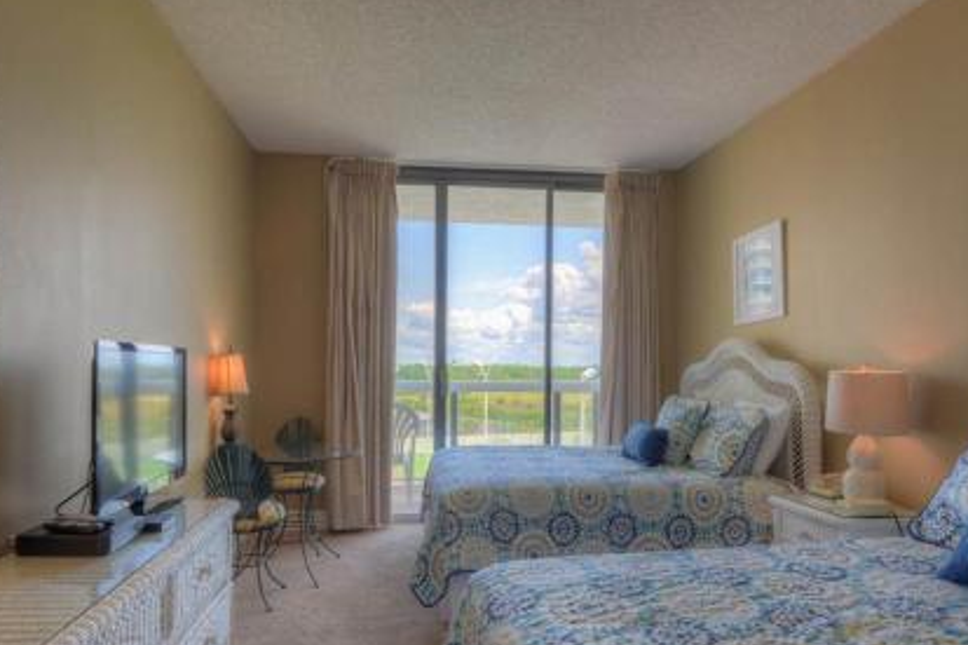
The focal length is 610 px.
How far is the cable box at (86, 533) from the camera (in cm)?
150.5
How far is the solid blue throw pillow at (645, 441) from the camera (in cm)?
328.5
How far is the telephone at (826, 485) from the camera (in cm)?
268.0
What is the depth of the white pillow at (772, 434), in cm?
308.0
